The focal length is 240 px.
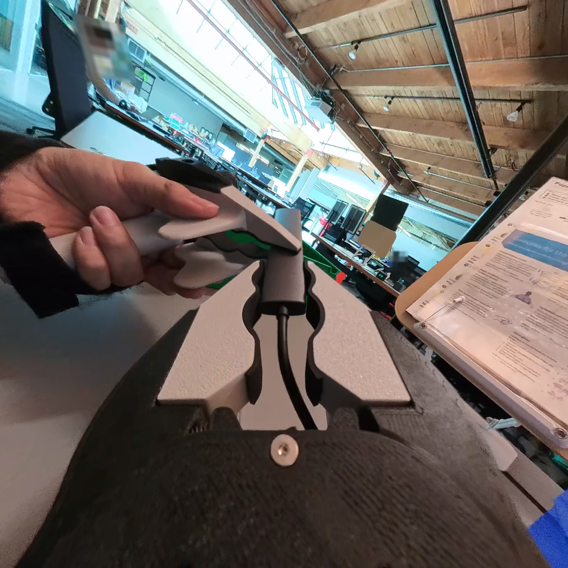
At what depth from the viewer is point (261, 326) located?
0.337 metres

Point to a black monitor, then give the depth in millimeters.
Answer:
(64, 77), 827 millimeters

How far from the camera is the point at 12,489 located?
10.6cm

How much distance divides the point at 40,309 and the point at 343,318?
0.167 metres

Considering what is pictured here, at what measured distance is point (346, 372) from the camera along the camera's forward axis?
0.070 m

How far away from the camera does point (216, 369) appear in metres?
0.071

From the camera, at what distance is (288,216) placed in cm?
18.3

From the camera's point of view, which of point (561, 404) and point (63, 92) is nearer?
point (561, 404)

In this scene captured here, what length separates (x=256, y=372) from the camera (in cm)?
7.3

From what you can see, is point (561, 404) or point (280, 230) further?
point (561, 404)

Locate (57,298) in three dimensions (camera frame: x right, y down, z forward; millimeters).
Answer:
(-130, 8, 137)

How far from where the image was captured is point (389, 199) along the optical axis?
1961 millimetres

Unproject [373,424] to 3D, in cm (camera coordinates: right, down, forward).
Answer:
(2.3, 3.6, 6.1)

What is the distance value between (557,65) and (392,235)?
2706mm

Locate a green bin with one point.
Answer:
(319, 264)

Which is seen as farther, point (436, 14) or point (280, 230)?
point (436, 14)

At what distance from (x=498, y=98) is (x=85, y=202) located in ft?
16.657

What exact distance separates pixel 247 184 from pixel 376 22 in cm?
280.2

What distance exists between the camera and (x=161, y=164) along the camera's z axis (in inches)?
6.50
